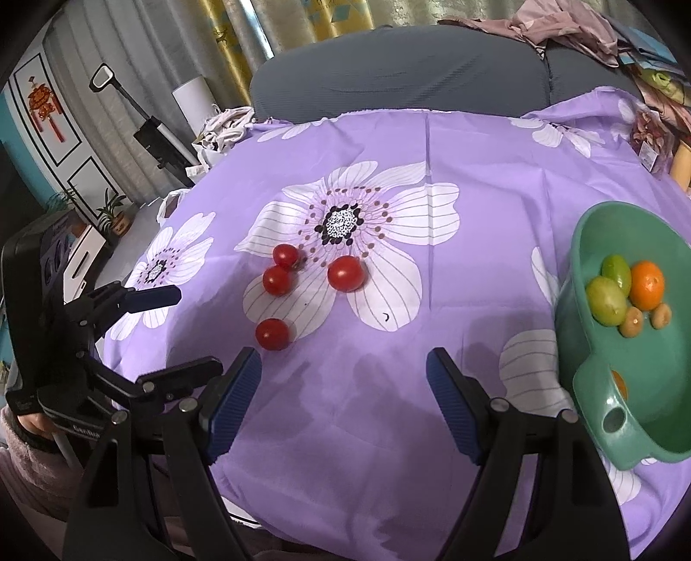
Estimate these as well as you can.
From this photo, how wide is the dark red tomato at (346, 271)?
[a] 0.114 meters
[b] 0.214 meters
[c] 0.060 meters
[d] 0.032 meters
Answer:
[d] 0.032 meters
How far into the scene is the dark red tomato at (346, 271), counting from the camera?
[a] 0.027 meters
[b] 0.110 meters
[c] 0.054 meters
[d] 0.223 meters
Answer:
[d] 0.223 meters
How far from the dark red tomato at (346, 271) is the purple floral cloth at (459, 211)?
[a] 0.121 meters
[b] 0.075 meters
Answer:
[a] 0.121 meters
